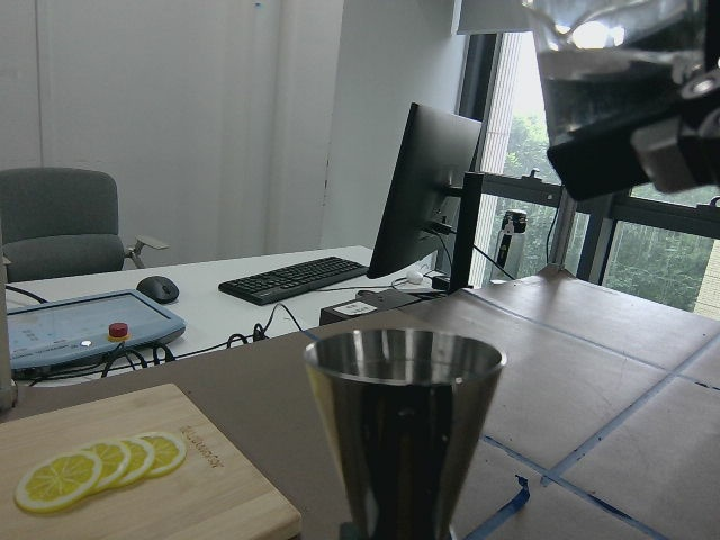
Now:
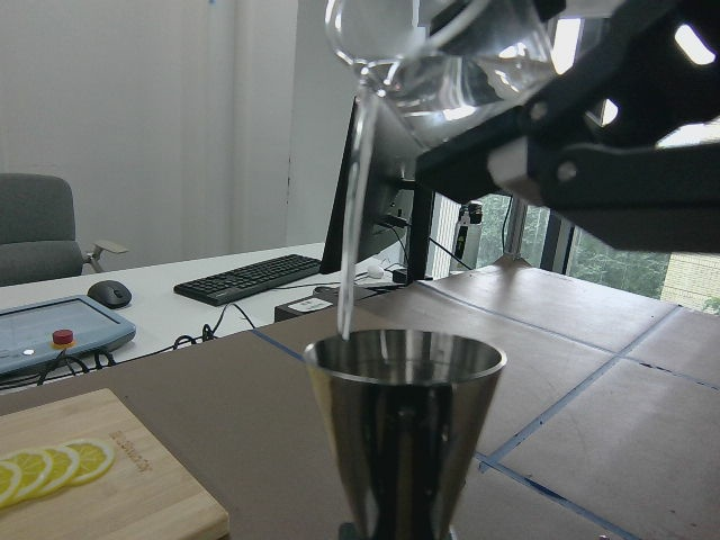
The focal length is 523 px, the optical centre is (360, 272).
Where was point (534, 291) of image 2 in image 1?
[581, 304]
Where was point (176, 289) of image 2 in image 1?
[220, 287]
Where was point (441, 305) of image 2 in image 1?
[487, 314]
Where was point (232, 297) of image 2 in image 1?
[276, 297]
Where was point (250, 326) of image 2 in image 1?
[297, 328]
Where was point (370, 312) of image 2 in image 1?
[416, 318]
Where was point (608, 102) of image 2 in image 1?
out of view
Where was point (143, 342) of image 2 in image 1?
[192, 338]
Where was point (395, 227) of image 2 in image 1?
[440, 234]
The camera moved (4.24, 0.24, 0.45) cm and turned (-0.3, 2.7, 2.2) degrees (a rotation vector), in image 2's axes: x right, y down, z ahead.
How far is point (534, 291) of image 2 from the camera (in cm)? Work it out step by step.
Match in image 1: (581, 304)
Lens distortion: small
With the camera's turn undone = (581, 304) rotated by (0.3, -2.7, -2.2) degrees = (553, 293)
Shift in x = 553 - 534 = 19 px
Pixels from centre = 553 - 360 = 193 px
Depth = (focal length × move right - pixels from centre × move ahead) / shift = (523 × 4.24 - 193 × 0.45) / 19 = (2217.52 - 86.85) / 19 = 2130.67 / 19 = 112.1 cm
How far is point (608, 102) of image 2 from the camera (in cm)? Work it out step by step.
Match in image 1: out of view, so can't triangulate
Depth ≈ 12.6 cm
